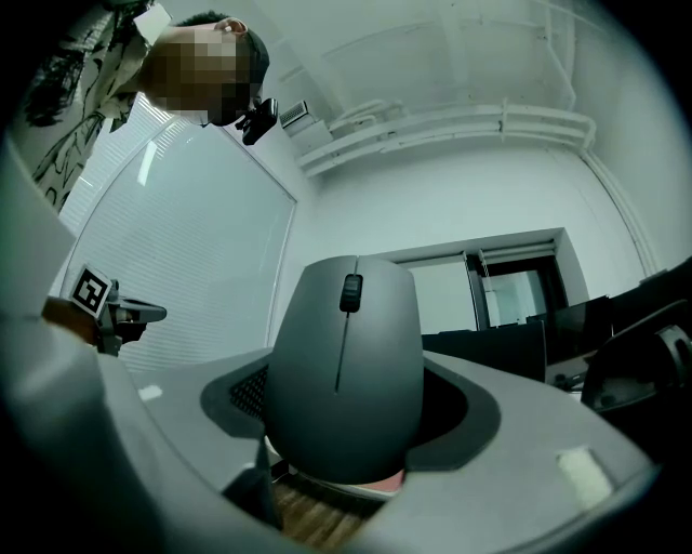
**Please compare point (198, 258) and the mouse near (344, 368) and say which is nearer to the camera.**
The mouse near (344, 368).

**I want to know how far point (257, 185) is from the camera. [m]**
I'd estimate 1.073 metres.

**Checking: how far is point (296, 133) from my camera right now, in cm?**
Roughly 134.6 centimetres.

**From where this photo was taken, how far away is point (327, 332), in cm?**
The camera is 7.5 centimetres from point (327, 332).

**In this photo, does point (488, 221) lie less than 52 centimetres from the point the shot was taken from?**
no

